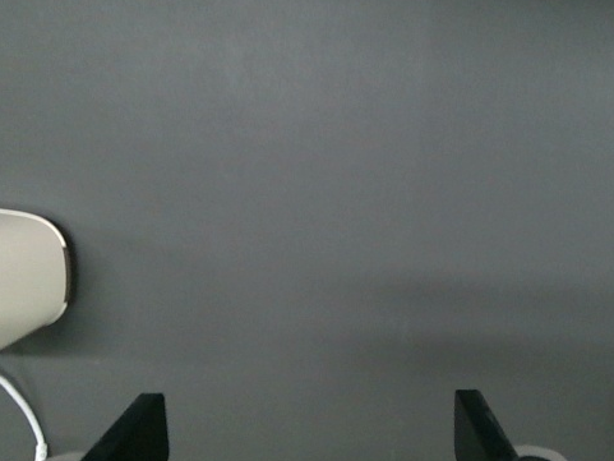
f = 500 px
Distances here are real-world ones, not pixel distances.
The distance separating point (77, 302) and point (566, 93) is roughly 62.2 cm.
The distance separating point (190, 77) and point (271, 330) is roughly 30.8 cm.
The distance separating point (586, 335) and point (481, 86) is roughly 32.2 cm.
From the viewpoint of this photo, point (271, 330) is 60.6 cm away.
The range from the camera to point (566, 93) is 52.5 cm.
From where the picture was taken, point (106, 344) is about 63.0 cm away.
